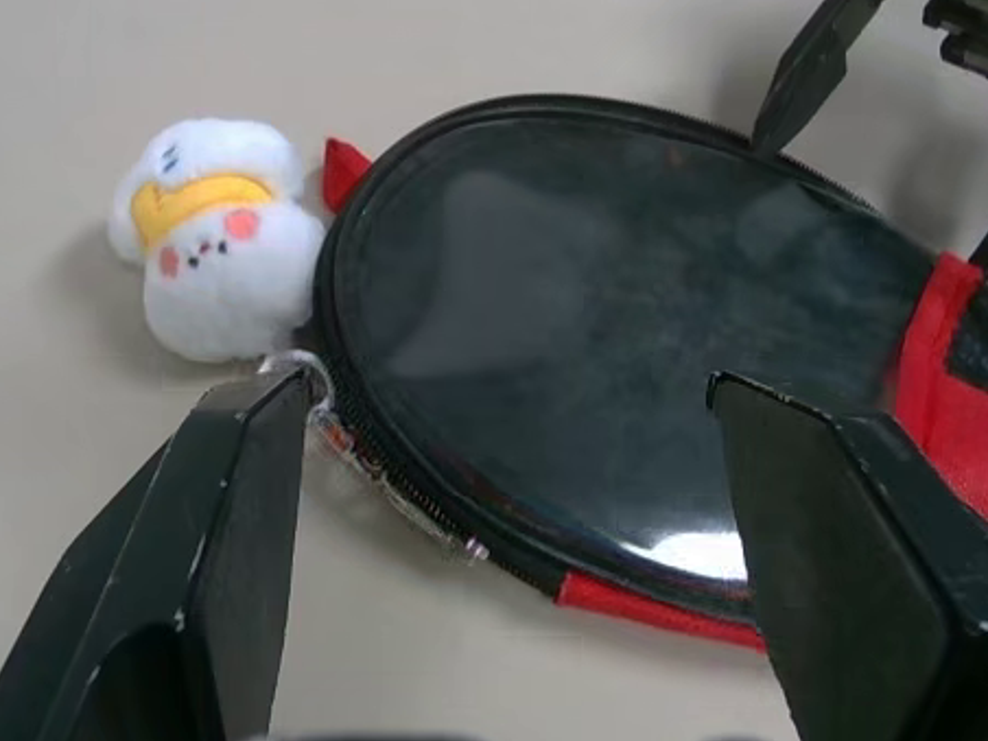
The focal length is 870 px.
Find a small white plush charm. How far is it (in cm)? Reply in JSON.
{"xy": [210, 217], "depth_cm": 19.6}
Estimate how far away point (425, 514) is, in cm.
19.7
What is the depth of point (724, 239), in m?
0.253
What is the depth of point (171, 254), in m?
0.200
